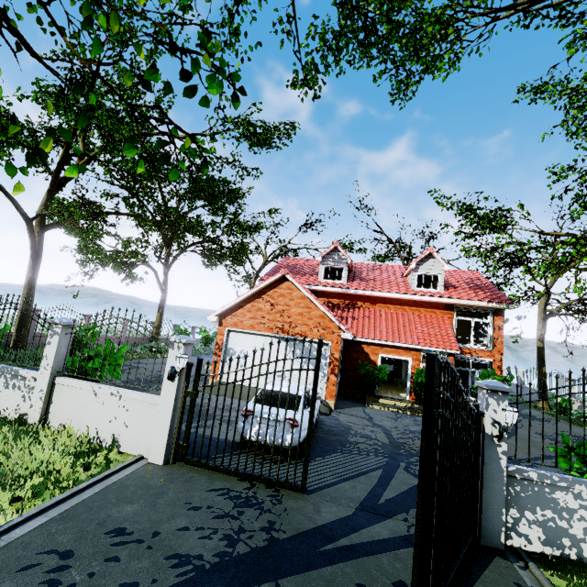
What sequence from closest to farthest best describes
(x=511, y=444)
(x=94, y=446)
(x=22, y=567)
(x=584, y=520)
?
(x=22, y=567), (x=584, y=520), (x=94, y=446), (x=511, y=444)

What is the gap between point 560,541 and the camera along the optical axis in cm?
472

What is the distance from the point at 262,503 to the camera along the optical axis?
5125 millimetres

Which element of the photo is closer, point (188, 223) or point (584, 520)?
point (584, 520)

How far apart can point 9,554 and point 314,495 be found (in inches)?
172

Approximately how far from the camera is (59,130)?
2.25 m

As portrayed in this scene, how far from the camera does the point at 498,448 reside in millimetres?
4992

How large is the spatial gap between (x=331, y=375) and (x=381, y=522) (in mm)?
8038

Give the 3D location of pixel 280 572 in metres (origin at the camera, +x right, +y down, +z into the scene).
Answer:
(-0.17, 3.49, 3.67)

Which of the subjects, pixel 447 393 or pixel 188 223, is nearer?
pixel 447 393

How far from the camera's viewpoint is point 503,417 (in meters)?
5.05

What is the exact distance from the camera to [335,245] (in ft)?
64.9

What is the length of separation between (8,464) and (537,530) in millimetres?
9069

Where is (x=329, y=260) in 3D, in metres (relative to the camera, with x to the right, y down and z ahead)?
(2.48, -2.29, 20.11)

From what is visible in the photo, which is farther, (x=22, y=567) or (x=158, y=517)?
(x=158, y=517)

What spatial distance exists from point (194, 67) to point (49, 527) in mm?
5741

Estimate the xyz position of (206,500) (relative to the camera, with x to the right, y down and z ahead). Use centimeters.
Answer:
(-147, 352, 499)

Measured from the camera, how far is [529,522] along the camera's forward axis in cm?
484

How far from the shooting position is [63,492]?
4.68m

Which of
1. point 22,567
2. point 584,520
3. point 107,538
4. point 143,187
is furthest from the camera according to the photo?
point 143,187

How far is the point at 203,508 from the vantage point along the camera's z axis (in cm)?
476

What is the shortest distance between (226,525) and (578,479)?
574 centimetres

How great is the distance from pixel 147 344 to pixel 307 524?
22011mm
